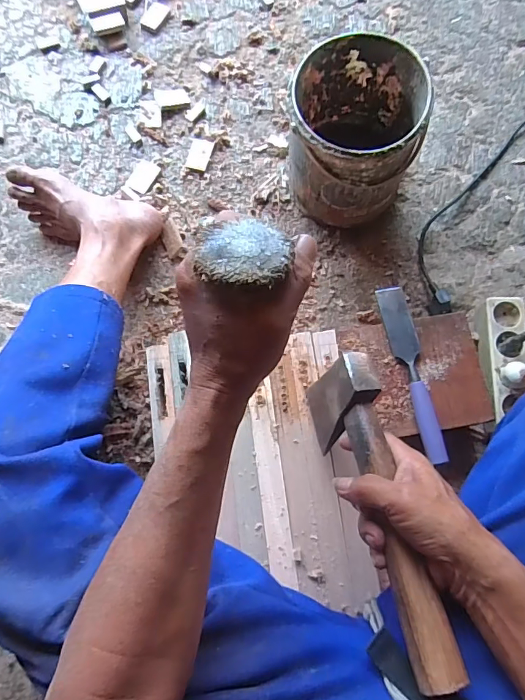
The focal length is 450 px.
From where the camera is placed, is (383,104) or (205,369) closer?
(205,369)

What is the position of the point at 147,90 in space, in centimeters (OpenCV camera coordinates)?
(-20.1, -45.4, 77.9)

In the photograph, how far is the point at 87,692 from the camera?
25.3 cm

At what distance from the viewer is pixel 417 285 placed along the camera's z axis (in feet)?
2.256

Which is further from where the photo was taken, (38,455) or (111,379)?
(111,379)

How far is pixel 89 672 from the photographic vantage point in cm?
25.6

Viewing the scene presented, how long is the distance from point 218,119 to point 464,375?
22.76 inches

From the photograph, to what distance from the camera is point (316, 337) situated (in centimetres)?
54.0

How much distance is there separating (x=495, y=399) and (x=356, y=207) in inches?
13.21

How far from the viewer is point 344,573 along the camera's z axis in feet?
1.576

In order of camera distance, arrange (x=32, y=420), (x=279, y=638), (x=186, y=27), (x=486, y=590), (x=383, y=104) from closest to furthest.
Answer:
(x=486, y=590), (x=279, y=638), (x=32, y=420), (x=383, y=104), (x=186, y=27)

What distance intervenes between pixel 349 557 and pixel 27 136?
0.820 metres

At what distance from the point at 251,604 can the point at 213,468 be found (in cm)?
15.3

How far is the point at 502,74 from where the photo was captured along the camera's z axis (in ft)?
2.519

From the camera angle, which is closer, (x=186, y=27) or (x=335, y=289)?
(x=335, y=289)

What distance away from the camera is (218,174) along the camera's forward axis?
74.3 centimetres

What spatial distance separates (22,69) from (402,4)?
69.1 centimetres

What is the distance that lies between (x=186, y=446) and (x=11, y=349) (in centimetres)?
30.1

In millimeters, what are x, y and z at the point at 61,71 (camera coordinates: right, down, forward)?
(-356, -494, 789)

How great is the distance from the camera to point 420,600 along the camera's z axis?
33.2 centimetres

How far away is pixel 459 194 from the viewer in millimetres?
718

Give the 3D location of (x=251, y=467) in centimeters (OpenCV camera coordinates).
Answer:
(-1.2, 13.3, 50.7)

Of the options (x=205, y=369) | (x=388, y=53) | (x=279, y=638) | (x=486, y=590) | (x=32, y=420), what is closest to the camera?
(x=205, y=369)
